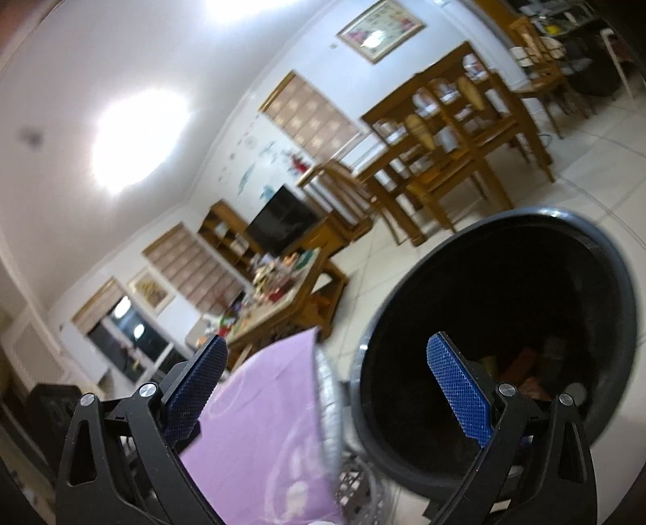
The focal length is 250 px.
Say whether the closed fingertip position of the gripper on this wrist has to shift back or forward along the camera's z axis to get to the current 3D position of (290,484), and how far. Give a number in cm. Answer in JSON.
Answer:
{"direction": "forward", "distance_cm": 4.8}

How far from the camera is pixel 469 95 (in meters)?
1.028

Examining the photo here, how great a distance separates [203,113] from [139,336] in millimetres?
3609

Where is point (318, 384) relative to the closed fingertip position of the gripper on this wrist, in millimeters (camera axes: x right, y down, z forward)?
(-7, 101, 155)

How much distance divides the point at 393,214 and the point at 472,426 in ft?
6.813

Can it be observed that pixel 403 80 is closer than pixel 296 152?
Yes

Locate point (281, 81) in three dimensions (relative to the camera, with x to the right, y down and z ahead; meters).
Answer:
(-0.649, -2.911, 2.988)

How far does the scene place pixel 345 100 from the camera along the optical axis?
2.979 metres

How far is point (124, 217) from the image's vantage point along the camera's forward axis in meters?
3.058

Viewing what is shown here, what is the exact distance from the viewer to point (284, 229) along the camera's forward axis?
4.055 metres

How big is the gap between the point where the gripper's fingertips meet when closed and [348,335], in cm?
181.8

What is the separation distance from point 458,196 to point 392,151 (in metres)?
1.222

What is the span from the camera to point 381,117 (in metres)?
1.111

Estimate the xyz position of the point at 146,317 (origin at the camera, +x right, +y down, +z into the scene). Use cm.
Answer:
(-295.5, 76.7, 335.7)

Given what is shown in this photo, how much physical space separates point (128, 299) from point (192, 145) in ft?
9.092

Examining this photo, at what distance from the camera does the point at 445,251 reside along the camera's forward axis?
0.279 m

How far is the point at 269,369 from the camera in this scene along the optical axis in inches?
17.04

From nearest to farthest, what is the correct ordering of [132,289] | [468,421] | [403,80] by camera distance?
[468,421]
[403,80]
[132,289]

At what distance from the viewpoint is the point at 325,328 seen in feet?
6.908

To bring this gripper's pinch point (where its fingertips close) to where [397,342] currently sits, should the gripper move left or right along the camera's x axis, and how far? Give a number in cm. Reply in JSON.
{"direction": "right", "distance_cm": 9.1}

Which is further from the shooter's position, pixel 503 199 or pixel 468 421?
pixel 503 199

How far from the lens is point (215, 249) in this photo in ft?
15.938

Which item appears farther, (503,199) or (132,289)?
(132,289)

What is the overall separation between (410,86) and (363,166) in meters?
0.878

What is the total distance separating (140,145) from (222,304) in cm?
315.6

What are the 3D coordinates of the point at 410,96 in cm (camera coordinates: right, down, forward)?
(45.5, -92.5, 103.3)

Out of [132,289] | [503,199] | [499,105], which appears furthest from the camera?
[132,289]
